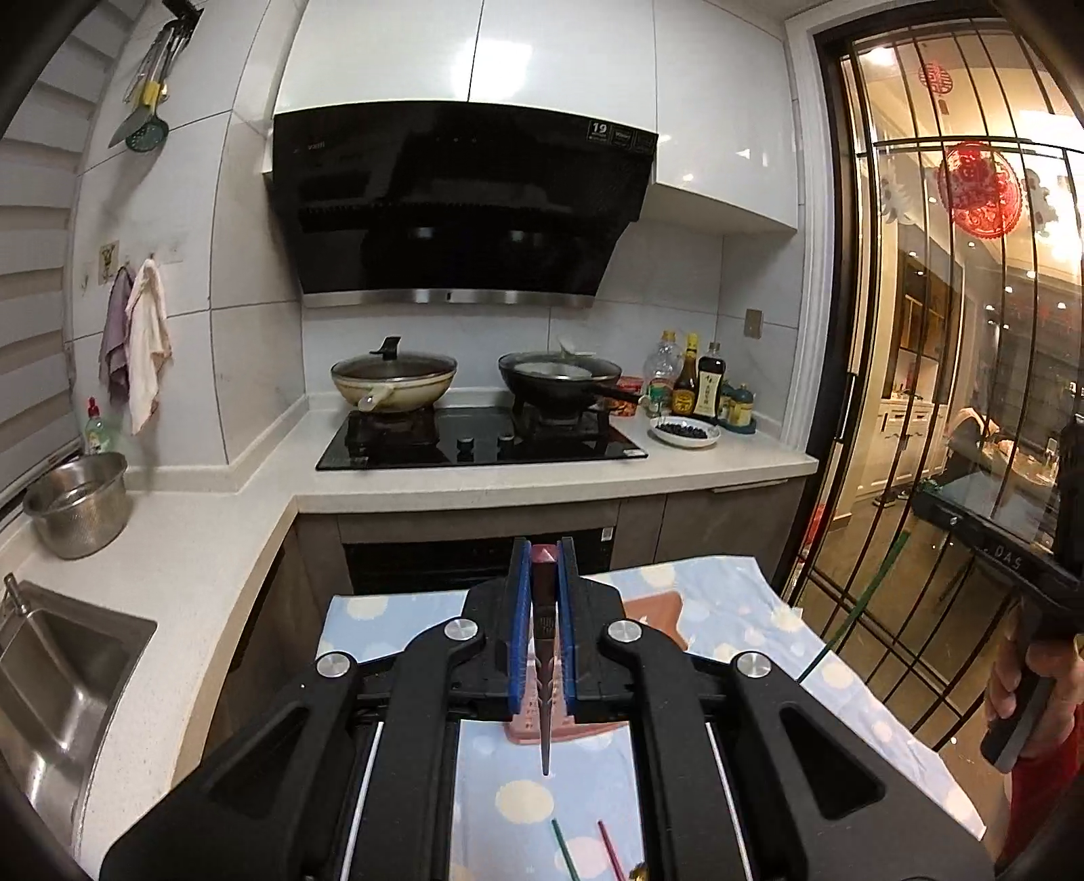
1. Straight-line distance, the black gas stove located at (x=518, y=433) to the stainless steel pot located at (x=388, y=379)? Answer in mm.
362
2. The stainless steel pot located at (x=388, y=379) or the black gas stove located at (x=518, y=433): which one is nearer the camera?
stainless steel pot
